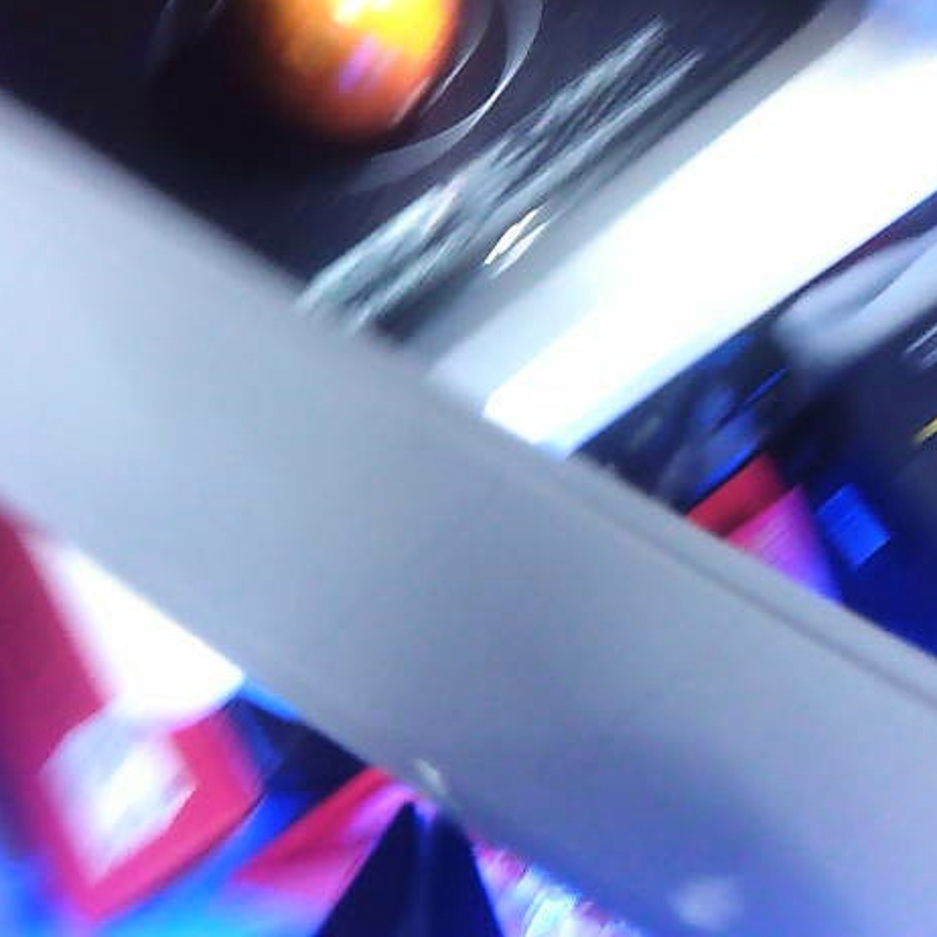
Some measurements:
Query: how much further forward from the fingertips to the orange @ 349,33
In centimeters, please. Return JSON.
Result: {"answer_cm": 31.0}
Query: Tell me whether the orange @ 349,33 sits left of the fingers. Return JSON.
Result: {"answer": true}
